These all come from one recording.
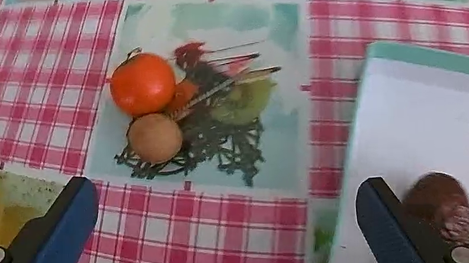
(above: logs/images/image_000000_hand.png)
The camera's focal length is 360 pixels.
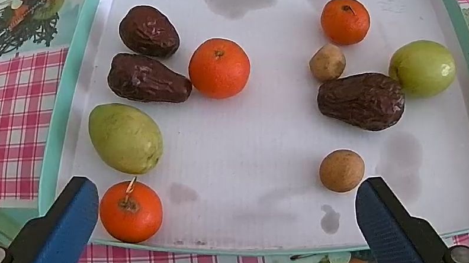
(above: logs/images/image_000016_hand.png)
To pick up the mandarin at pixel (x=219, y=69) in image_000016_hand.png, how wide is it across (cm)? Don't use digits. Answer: Four centimetres
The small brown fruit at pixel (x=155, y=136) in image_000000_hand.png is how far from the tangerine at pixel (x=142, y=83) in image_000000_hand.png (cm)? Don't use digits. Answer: Three centimetres
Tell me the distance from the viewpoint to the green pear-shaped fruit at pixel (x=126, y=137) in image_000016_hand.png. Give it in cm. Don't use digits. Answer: Twenty centimetres
